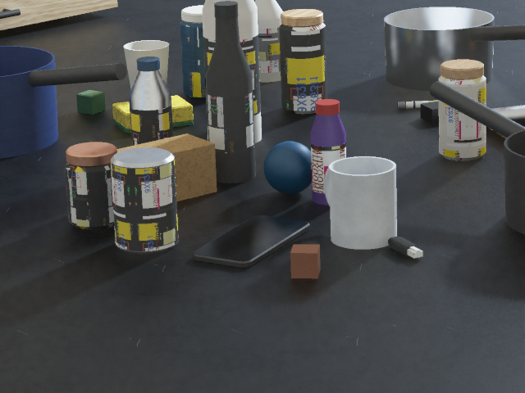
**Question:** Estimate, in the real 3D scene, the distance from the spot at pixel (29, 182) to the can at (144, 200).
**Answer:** 0.35 m

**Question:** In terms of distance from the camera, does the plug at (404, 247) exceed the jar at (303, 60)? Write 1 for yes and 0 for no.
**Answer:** 0

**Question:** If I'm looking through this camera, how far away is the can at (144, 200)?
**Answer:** 2.14 m

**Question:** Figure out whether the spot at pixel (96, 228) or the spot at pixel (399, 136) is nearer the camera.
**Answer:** the spot at pixel (96, 228)

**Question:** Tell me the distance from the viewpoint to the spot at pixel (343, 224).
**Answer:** 2.16 m

